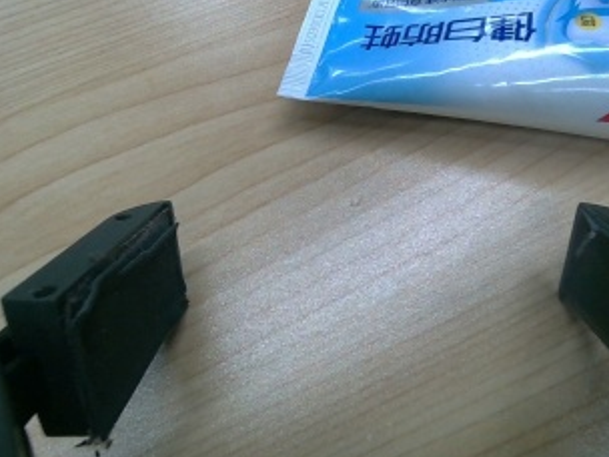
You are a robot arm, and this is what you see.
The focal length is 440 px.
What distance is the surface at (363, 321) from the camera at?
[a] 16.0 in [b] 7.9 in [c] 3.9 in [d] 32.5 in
[c] 3.9 in

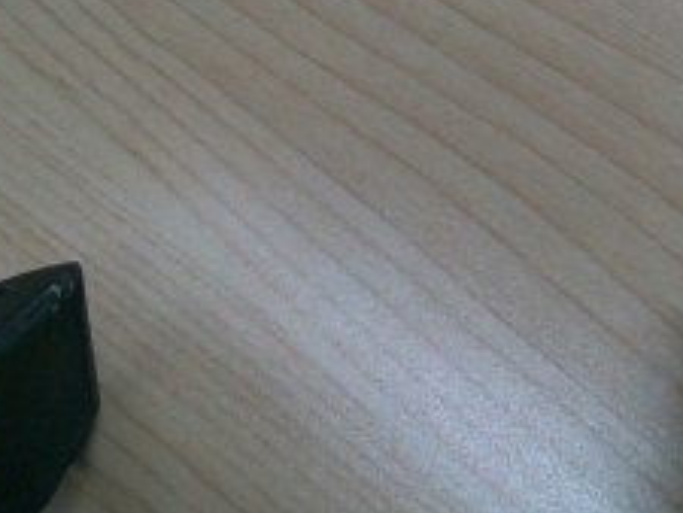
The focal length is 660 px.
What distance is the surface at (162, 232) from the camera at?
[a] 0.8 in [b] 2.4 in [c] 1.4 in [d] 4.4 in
[d] 4.4 in

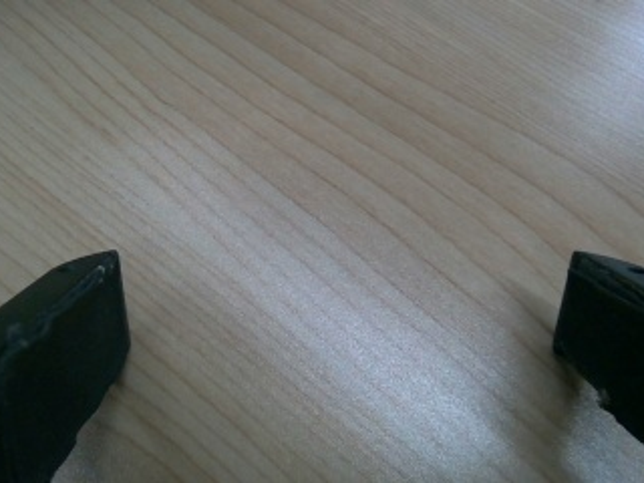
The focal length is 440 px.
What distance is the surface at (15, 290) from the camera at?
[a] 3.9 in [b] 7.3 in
[a] 3.9 in

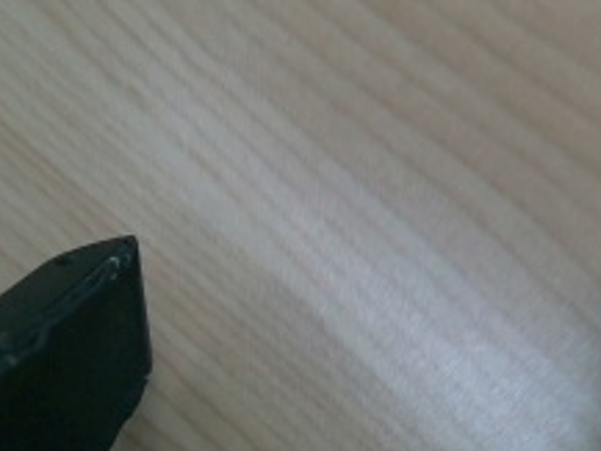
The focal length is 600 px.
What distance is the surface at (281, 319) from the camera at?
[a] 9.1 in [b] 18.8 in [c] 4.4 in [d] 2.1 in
[c] 4.4 in

